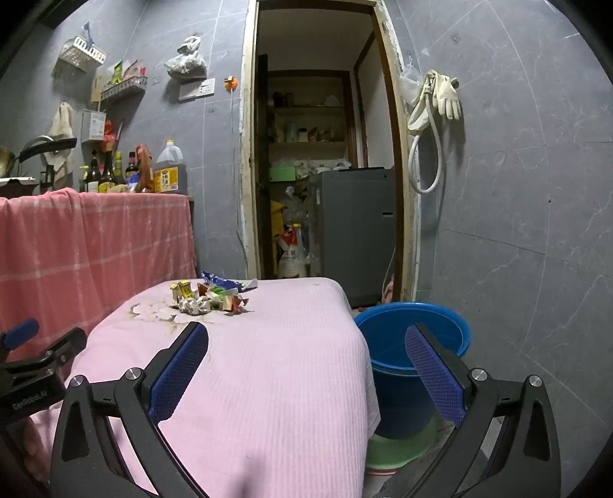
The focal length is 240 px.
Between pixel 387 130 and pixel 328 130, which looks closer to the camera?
pixel 387 130

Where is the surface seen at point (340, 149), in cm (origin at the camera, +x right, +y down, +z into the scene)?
(35.4, -102.5, 210.3)

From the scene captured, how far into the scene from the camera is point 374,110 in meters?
1.571

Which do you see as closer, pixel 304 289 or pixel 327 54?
pixel 304 289

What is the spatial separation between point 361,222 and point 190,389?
1270mm

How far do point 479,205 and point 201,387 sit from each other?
920 mm

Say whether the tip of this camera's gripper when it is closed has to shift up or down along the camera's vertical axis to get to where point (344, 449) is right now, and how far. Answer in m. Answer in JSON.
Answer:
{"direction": "down", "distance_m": 0.123}

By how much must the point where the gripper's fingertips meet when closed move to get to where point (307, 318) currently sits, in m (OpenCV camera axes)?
(0.004, 0.059, 0.221)

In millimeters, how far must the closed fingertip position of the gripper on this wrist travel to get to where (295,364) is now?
145

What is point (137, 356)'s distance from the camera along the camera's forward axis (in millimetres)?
237

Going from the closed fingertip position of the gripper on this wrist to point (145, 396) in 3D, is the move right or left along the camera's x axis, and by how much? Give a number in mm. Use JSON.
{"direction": "left", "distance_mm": 53}

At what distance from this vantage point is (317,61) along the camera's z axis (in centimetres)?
172.6

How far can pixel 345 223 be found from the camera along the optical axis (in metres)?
1.325

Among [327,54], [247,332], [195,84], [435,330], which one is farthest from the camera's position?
[327,54]

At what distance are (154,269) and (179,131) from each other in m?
0.635

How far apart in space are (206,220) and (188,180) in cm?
19.4

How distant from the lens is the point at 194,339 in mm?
93

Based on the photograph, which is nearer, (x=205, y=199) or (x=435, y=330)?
(x=435, y=330)

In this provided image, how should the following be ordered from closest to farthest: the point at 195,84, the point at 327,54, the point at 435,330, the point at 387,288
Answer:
the point at 435,330 → the point at 195,84 → the point at 387,288 → the point at 327,54

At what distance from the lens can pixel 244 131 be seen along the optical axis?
0.855 m

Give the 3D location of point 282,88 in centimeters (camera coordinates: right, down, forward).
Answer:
(-21.7, -168.0, 193.7)

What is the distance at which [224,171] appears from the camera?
879 millimetres

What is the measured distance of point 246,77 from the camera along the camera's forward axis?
794 millimetres

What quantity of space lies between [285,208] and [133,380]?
1924 millimetres

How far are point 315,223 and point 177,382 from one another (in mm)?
1526

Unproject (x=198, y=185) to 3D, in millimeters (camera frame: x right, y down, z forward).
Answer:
(-437, -288, 878)

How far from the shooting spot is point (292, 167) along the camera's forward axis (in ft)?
6.549
